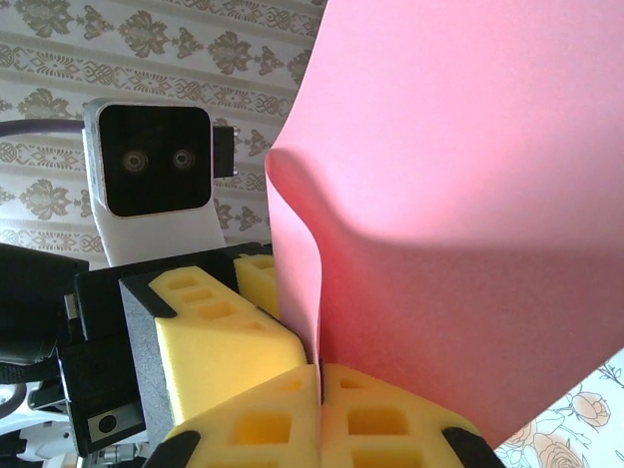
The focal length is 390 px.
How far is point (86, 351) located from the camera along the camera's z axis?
137 millimetres

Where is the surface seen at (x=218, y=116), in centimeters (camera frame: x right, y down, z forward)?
(-16.3, -20.5, 67.9)

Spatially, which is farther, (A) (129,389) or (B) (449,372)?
(A) (129,389)

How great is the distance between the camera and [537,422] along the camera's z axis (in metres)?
0.219

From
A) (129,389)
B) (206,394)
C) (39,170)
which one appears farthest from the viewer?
(39,170)

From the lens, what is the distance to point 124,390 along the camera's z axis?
0.146 m

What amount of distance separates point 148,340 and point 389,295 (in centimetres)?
6.8

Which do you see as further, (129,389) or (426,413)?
(129,389)

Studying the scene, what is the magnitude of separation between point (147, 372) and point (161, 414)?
0.041ft

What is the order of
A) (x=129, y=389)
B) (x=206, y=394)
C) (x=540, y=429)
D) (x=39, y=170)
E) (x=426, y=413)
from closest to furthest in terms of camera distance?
(x=426, y=413), (x=206, y=394), (x=129, y=389), (x=540, y=429), (x=39, y=170)

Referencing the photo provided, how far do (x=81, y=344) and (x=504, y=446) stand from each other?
24.6cm

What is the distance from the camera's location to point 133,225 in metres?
0.157

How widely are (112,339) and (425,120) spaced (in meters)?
0.130

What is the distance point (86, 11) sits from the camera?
0.587 m

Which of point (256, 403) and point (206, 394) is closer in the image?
point (256, 403)

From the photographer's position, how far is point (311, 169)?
11.6 centimetres

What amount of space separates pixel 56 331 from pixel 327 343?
0.512 ft

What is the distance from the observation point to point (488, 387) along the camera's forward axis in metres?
0.102

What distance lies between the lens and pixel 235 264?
150 millimetres

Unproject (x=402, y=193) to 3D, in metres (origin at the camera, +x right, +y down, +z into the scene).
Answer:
(0.025, -0.011, 0.107)

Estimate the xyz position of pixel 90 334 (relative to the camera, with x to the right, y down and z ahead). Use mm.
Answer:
(-79, 36, 138)

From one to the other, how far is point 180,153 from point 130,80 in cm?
57.0

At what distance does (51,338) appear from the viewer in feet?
0.625
